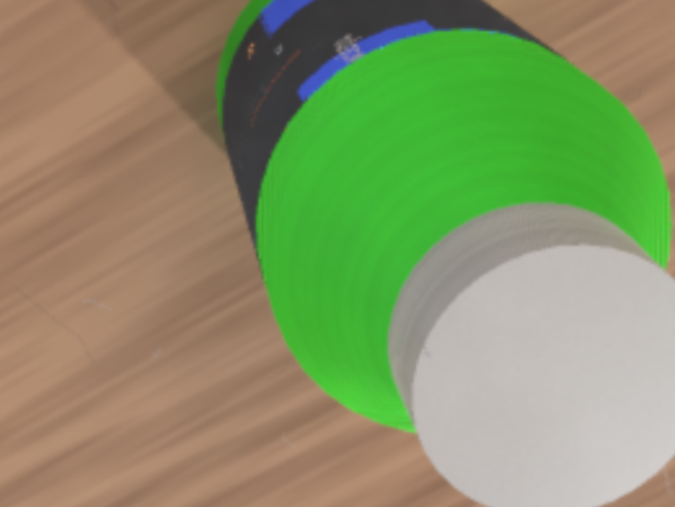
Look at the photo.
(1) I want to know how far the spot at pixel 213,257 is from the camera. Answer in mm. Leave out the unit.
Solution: 264
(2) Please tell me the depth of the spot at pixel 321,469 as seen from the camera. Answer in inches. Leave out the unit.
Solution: 11.2
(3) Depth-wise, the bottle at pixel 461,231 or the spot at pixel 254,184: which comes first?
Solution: bottle at pixel 461,231
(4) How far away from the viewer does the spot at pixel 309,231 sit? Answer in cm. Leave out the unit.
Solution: 16.5
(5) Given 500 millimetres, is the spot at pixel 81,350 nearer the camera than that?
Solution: Yes.
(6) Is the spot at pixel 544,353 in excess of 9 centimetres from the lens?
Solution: Yes.
